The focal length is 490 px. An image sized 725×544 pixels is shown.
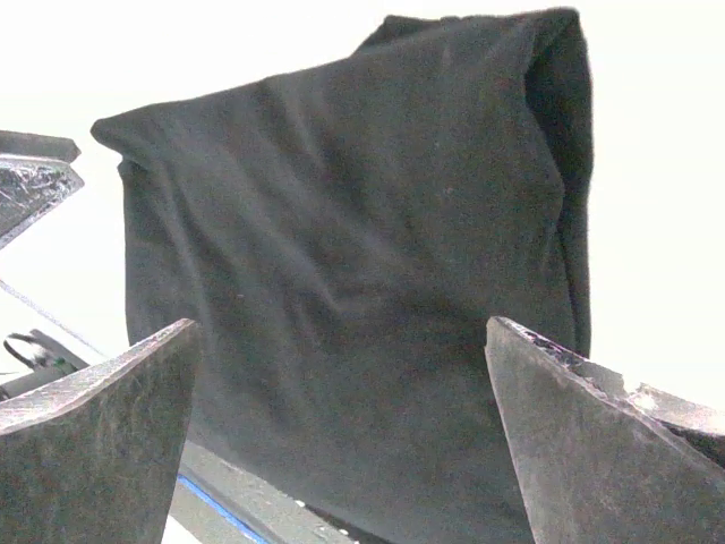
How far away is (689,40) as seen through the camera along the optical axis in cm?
14.8

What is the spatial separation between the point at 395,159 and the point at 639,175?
9.1cm

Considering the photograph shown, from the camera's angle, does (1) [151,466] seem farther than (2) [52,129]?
No

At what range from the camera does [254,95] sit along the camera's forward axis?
0.25 metres

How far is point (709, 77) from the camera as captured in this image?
148mm

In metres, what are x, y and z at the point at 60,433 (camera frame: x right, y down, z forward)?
(-0.047, 0.025, 0.074)

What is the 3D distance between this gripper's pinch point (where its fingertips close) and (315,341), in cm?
11.0

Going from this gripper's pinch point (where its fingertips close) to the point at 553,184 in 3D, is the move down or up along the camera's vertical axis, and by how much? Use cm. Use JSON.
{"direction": "up", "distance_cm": 4.8}

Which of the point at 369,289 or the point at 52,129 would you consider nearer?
the point at 369,289

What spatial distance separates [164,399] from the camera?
11.6 cm

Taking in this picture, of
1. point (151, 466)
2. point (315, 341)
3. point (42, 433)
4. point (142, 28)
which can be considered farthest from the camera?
point (142, 28)

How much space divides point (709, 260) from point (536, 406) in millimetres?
91

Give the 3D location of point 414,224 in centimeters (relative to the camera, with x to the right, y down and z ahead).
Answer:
(2.1, -1.9, 20.3)

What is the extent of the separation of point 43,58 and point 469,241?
38.8cm

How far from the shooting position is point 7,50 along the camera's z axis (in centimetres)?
41.3

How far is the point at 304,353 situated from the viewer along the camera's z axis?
262 millimetres

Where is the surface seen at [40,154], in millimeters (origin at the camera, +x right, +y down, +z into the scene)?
(-183, -66, 267)

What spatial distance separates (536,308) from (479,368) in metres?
0.03

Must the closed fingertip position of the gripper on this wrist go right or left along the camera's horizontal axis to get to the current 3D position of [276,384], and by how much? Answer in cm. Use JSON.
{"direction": "left", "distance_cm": 4.3}

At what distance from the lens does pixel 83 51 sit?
344 mm

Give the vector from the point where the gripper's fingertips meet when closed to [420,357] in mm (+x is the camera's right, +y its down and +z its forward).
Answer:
(31, 20, 66)

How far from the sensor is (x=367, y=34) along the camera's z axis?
0.21 metres

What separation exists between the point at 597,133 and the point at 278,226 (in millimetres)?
158

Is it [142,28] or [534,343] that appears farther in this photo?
[142,28]

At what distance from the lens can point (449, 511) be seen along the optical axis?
0.22 m

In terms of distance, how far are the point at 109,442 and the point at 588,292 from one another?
15.9 centimetres

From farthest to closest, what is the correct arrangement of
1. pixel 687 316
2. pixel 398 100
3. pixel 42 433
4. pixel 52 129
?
pixel 52 129
pixel 398 100
pixel 687 316
pixel 42 433
